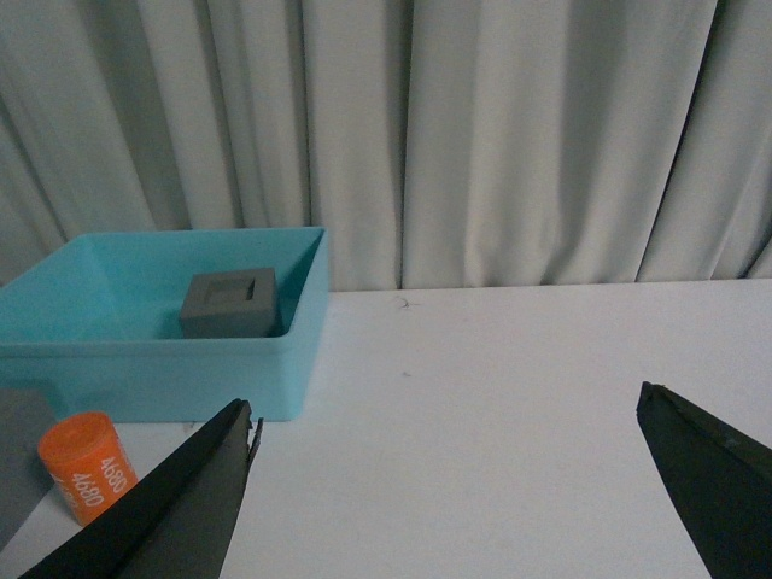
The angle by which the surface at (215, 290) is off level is 6 deg.
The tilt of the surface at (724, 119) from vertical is 6 deg.
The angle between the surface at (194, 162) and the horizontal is 84 deg.
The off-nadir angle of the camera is 59 deg.
